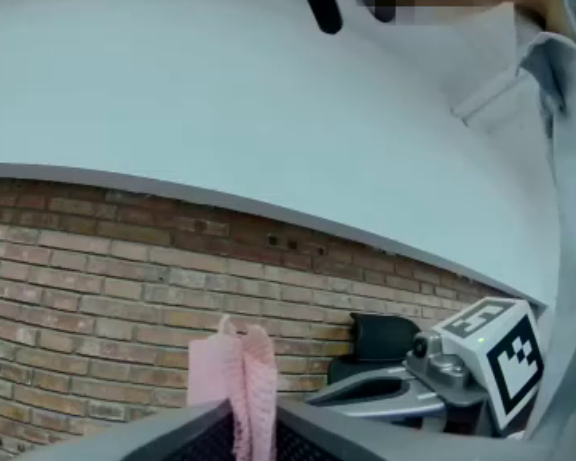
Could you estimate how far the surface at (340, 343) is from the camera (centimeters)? 80.2 cm.
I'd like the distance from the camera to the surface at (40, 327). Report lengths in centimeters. 41.4 cm.
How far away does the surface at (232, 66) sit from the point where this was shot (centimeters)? 81.4 cm.
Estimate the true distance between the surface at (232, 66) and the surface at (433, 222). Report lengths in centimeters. 100.4 cm.
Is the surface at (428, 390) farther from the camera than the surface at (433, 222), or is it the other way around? The surface at (433, 222).
